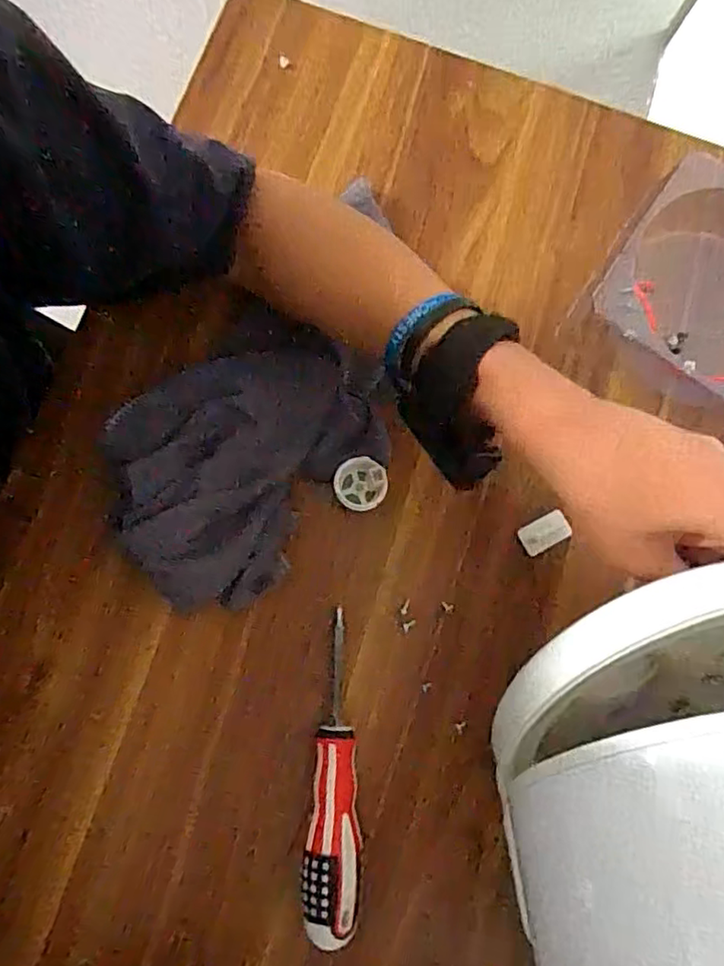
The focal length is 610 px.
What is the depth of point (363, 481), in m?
0.398
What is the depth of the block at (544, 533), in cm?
42.3
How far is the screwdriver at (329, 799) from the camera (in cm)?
37.0
